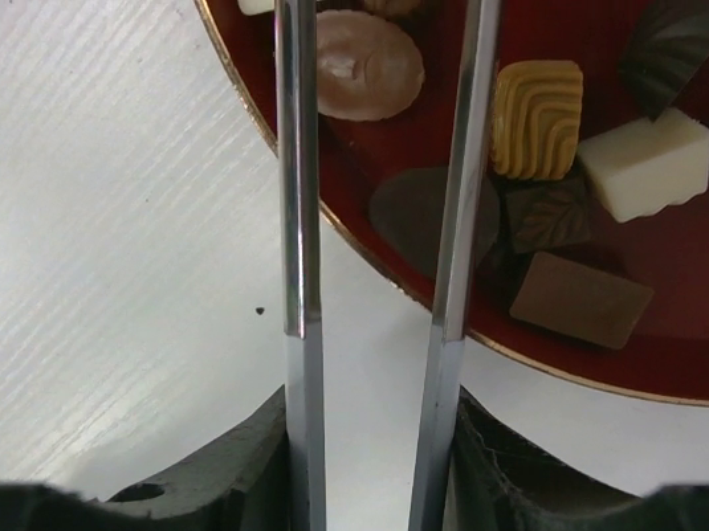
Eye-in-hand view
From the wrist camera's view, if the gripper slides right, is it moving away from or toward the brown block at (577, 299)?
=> Toward
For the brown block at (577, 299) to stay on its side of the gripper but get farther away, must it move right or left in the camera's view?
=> Right
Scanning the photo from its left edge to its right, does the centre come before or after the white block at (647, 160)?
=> Before
